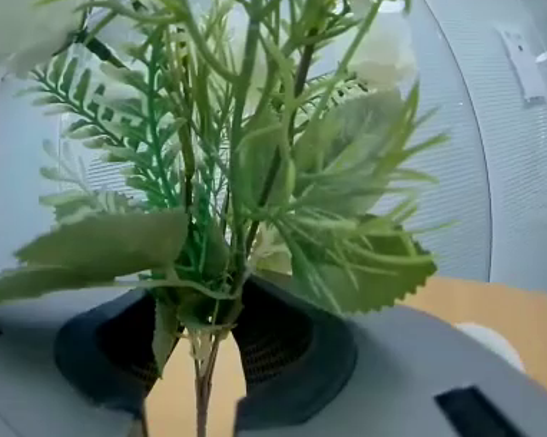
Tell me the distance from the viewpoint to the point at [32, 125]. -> I'd say 75.7 centimetres.
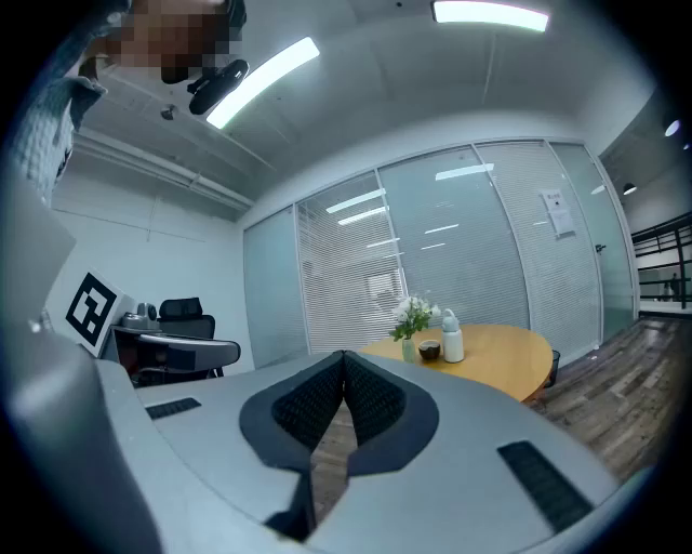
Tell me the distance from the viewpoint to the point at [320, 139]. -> I'd say 190.3 centimetres.
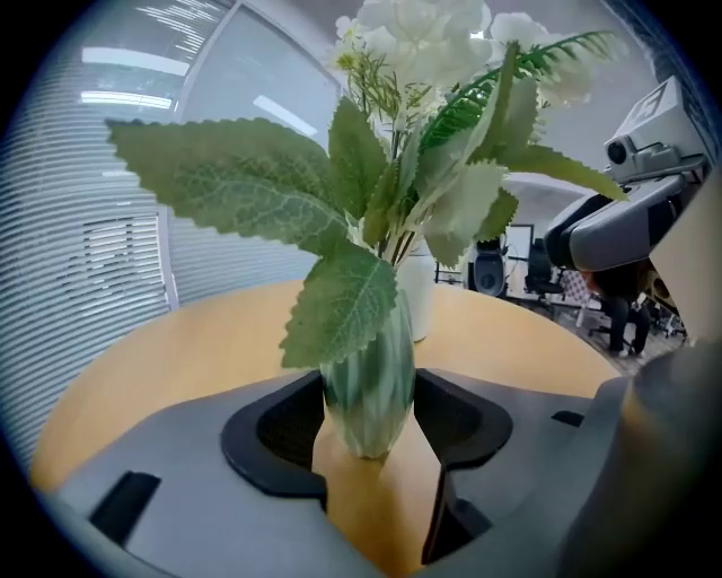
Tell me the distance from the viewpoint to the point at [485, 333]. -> I'd say 25.7 centimetres.
